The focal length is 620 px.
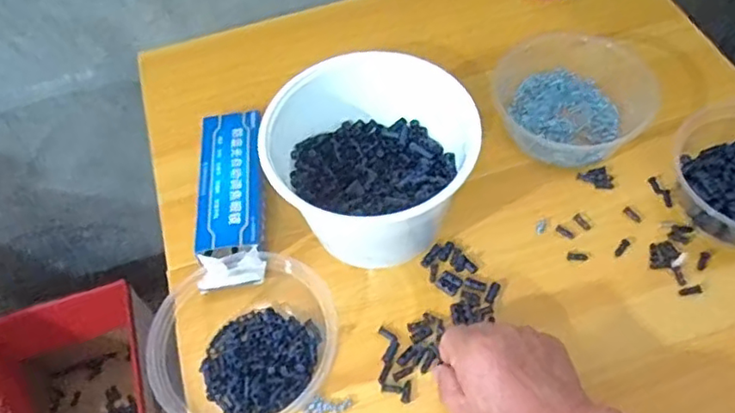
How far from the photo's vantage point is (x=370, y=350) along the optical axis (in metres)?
0.49

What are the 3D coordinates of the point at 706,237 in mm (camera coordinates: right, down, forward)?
(282, 25, 511)

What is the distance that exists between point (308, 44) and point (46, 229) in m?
0.49

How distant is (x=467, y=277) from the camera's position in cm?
51.4

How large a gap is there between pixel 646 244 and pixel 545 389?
0.640 feet

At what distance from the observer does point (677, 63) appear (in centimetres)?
64.1

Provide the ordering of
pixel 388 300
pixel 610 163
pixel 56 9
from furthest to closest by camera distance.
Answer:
1. pixel 56 9
2. pixel 610 163
3. pixel 388 300

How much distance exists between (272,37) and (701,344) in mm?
512

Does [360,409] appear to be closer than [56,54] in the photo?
Yes

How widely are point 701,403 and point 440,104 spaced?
307 millimetres

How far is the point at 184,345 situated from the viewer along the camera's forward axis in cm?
50.7

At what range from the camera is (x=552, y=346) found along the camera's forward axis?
1.381 feet

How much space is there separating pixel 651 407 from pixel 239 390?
1.022ft

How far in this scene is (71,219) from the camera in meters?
0.89

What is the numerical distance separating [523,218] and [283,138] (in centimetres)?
22.0

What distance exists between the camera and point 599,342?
0.49m

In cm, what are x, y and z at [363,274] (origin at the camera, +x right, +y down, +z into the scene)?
(-0.3, 5.8, 53.0)

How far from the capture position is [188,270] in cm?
54.8

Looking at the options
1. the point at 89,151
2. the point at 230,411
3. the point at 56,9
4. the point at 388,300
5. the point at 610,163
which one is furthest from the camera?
the point at 89,151

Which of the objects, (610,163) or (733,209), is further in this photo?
(610,163)

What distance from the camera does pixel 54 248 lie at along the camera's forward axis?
0.92 meters

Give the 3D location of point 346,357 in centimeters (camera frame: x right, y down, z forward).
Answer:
(-1.7, 11.9, 48.7)

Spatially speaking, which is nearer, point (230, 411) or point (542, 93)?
point (230, 411)
